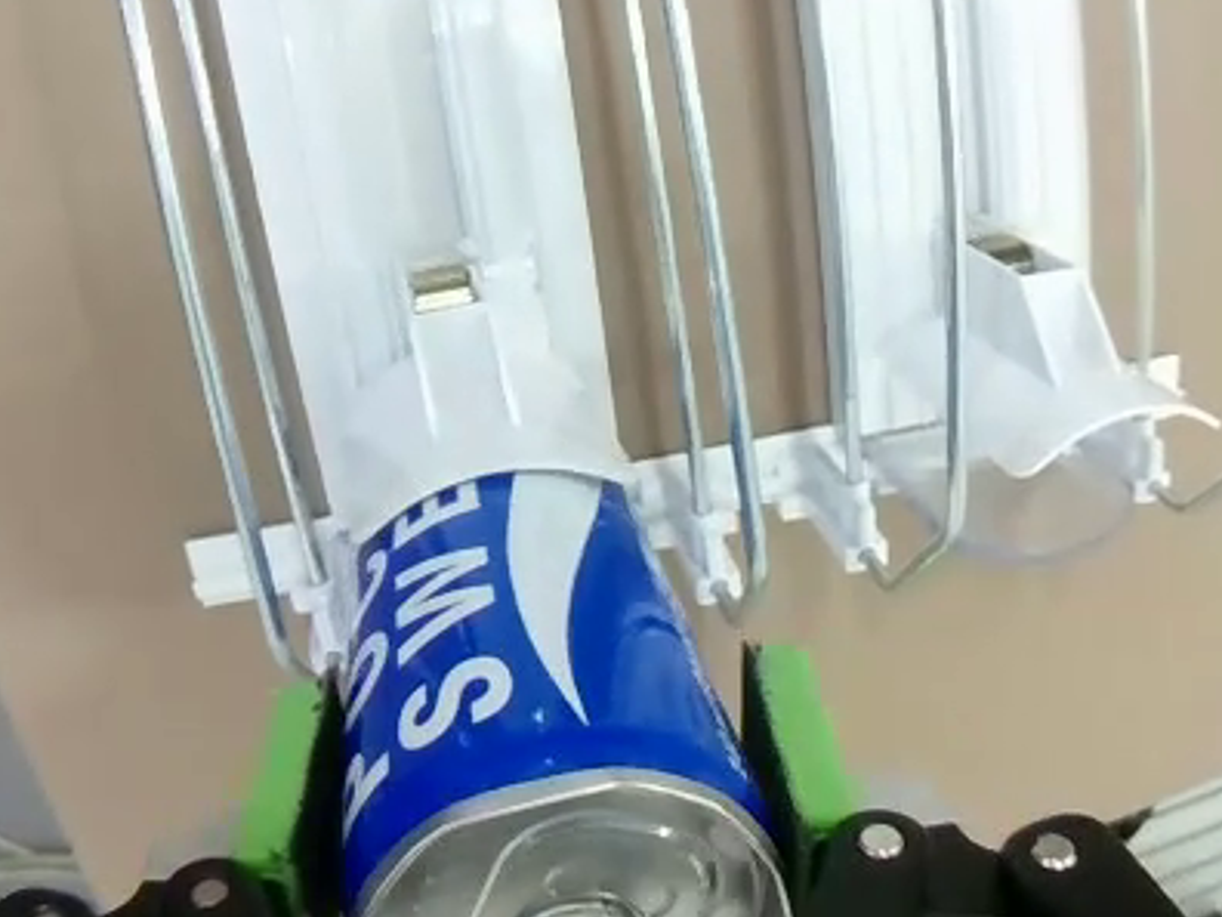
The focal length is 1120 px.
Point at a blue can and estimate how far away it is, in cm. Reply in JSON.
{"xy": [556, 862], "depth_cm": 10.3}
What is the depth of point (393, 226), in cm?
22.4
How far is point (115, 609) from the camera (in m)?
0.258
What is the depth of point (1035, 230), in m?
0.234
